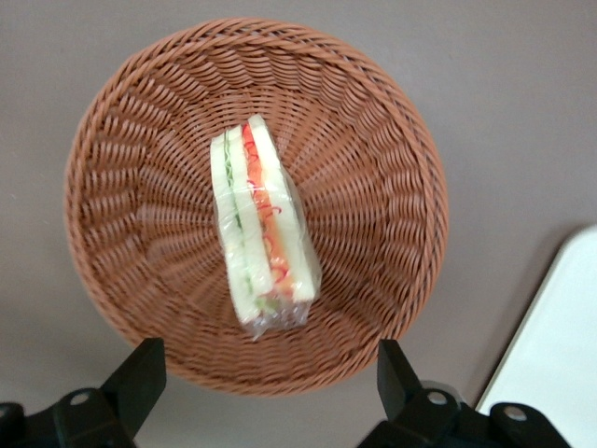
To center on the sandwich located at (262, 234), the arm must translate left.
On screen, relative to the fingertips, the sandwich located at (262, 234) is higher.
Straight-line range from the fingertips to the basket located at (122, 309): 8 in.
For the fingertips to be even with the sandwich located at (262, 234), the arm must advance 3 in.
